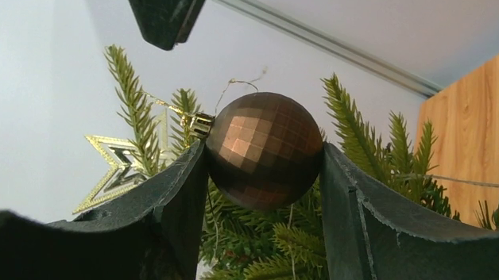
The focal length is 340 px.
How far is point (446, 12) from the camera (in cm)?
63.7
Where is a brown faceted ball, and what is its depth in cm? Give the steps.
Pixel: (264, 140)
Endpoints: (222, 109), (305, 192)
Span in the image = sqrt((305 - 222)^2 + (192 - 109)^2) = 117 px
True span: about 4.4 cm
Depth = focal length * true span / span in the image = 340 * 4.4 / 117 = 12.8 cm
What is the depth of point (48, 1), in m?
0.666
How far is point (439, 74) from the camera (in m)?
0.769
